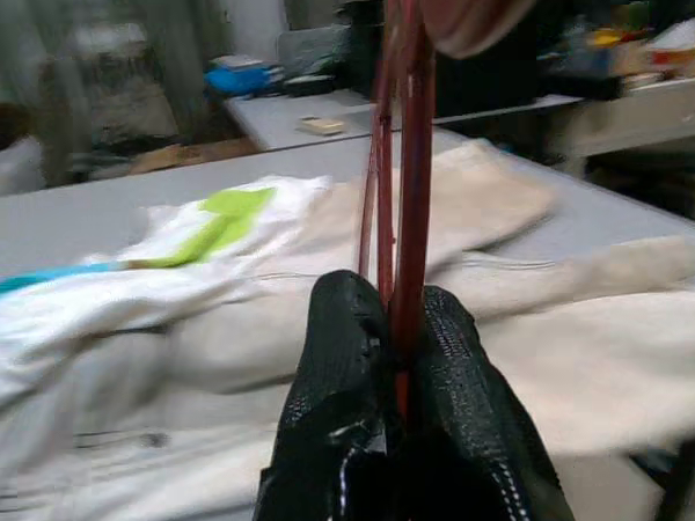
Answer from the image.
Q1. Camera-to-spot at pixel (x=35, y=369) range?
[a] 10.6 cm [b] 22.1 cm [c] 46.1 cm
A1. [b] 22.1 cm

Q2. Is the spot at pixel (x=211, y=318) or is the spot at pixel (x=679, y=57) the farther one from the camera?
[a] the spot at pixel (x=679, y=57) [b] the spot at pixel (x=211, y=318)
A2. [a] the spot at pixel (x=679, y=57)

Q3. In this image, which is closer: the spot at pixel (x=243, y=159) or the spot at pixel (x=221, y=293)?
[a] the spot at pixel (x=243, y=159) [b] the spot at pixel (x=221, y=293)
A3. [b] the spot at pixel (x=221, y=293)

